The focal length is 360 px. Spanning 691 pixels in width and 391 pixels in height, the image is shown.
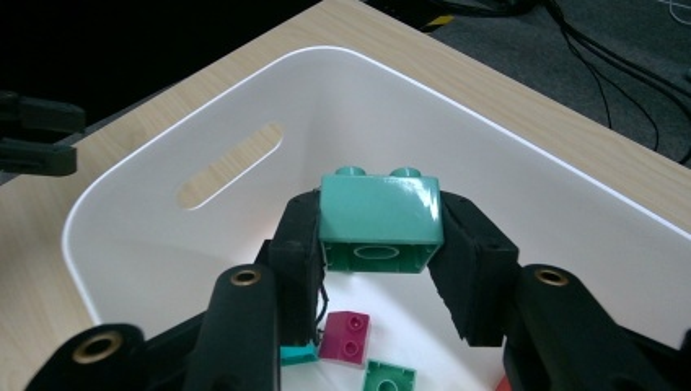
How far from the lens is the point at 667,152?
42.32 inches

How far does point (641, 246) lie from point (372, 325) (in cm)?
17.3

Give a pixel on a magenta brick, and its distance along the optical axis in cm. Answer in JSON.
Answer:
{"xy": [347, 338], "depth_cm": 23.1}

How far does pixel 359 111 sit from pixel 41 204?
13.56 inches

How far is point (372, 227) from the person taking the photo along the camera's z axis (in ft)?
0.297

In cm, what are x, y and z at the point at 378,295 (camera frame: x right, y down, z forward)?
(2.6, 7.8, 27.5)

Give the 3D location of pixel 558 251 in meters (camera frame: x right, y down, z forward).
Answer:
(0.114, 0.030, 0.189)

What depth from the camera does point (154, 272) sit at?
0.210 metres

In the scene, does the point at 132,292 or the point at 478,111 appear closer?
the point at 132,292

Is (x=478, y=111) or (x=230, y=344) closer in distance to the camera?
(x=230, y=344)

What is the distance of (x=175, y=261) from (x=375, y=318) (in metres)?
0.148

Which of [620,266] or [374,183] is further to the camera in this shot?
[620,266]

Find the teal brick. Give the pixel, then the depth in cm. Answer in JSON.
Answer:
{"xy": [378, 217], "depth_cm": 9.1}

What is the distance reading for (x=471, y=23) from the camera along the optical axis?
147.6 cm

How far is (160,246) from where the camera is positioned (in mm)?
218

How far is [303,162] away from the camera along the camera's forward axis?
11.14 inches

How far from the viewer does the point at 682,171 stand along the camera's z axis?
31.8cm

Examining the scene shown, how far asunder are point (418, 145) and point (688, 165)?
4.186ft

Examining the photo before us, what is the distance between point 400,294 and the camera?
273 millimetres

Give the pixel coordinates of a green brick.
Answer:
(388, 380)
